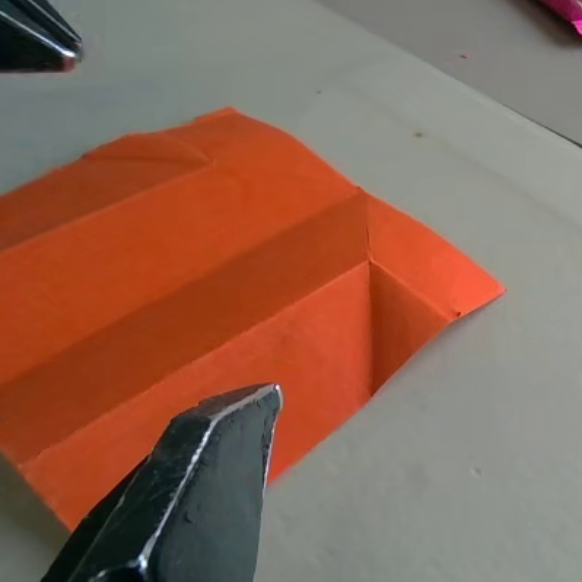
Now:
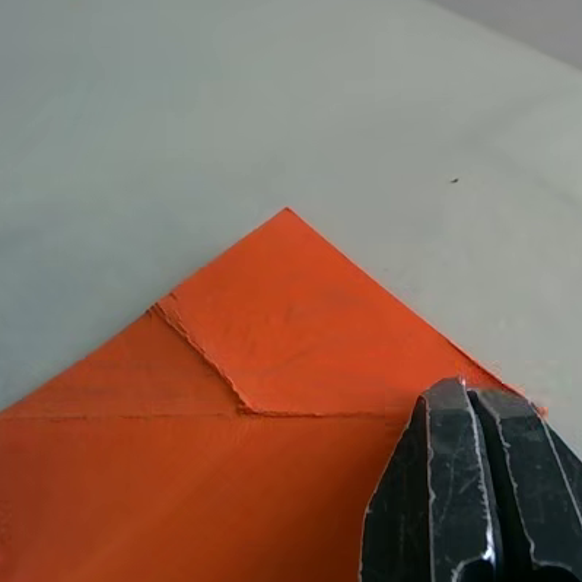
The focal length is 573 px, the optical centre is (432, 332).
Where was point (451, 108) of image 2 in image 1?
[317, 62]
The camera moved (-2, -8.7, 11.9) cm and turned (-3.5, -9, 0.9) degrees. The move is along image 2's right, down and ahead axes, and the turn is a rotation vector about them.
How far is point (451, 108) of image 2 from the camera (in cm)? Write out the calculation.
Match in image 1: (317, 62)
Lens distortion: small
With the camera's turn undone = (317, 62) rotated by (3.5, 9, -0.9) degrees = (402, 25)
Shift in y = 25 - 108 = -83 px
Pixels from centre = 25 - 332 = -307 px
Depth = (focal length * move down - pixels from centre * move ahead) / shift = (573 * (-8.7) - (-307) * 11.9) / (-83) = (-4985.1 - (-3653.3)) / (-83) = -1331.8 / (-83) = 16.0 cm
